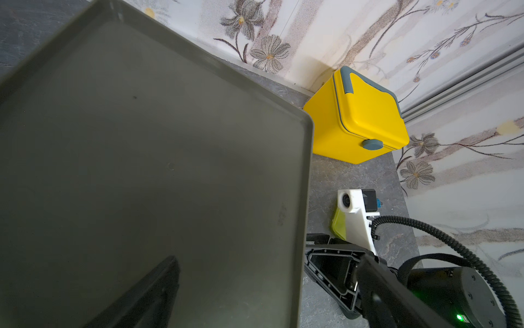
**How far does the yellow plastic box near (353, 111) lie from the point of view of this shot?**
About 37.6 centimeters

**Report the horizontal and vertical correction that brings the gripper in line with the yellow plastic box near (353, 111).**
Right: 18.0 centimeters and up: 0.6 centimeters

